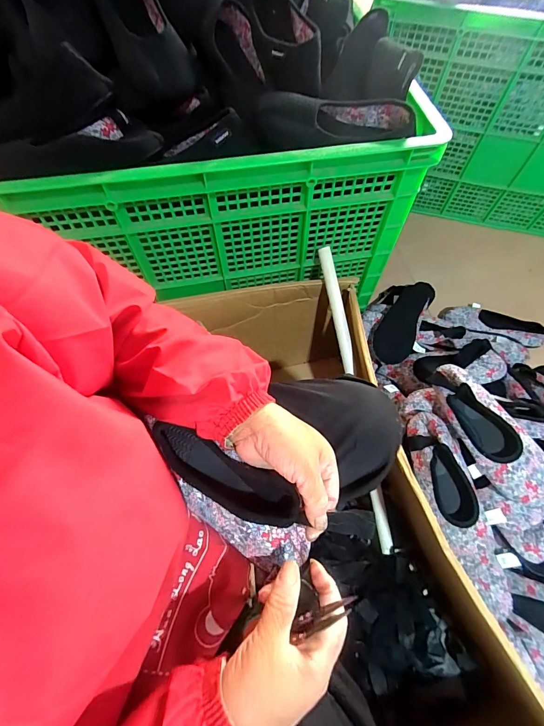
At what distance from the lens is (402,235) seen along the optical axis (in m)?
1.129

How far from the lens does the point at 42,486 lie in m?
0.174

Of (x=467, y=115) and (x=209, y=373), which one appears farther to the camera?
(x=467, y=115)

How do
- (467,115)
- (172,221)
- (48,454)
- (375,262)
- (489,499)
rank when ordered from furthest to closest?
(467,115), (375,262), (489,499), (172,221), (48,454)

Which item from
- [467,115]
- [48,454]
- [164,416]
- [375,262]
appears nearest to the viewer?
[48,454]

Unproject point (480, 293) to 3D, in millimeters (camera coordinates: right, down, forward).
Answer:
(671, -225, 1089)

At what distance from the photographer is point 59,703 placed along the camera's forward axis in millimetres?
193

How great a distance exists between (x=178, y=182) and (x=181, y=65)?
0.646 feet

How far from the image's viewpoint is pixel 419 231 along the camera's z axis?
1.155m

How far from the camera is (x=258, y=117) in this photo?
19.38 inches

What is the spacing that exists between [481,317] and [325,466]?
0.829 meters

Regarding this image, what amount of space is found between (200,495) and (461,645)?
553 mm

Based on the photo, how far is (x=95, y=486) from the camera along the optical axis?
201 mm

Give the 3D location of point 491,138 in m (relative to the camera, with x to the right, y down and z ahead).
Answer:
(0.605, -0.622, 0.916)

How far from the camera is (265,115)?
1.608 feet

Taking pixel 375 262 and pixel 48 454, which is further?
pixel 375 262

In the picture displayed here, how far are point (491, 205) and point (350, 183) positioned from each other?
0.821m

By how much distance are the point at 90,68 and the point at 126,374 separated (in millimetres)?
450

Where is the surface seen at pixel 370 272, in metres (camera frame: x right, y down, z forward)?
(0.217, -0.202, 0.750)

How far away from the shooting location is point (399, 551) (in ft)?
2.160

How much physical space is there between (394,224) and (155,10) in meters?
0.520

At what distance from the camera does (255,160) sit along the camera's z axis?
1.542 ft

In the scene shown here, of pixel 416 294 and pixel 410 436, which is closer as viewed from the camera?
pixel 410 436
